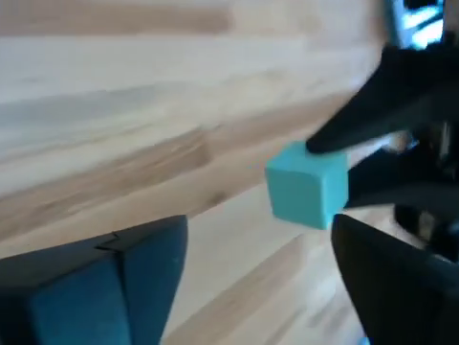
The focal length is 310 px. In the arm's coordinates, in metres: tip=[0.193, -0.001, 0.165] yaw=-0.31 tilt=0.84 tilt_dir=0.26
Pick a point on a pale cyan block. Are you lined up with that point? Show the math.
Pale cyan block: at (306, 175)
Where the gripper would land, going straight down: (86, 211)
Gap right in the image ≈ 0.042 m
Gap up in the image ≈ 0.021 m
Image right, in the arm's axes = (cos(yaw), sin(yaw)) = (cos(-0.31), sin(-0.31)) = (0.952, -0.305)
Image up, in the arm's axes = (-sin(yaw), cos(yaw)) = (0.305, 0.952)
Move = gap right × image right + gap up × image up = 0.042 × (0.952, -0.305) + 0.021 × (0.305, 0.952) = (0.046, 0.007) m
Target = tip + move = (0.193, -0.001) + (0.046, 0.007) = (0.239, 0.006) m
Distance to move = √(0.046² + 0.007²) = 0.047 m
Lined up (within 0.02 m)? 0.047 ≥ 0.02, so no
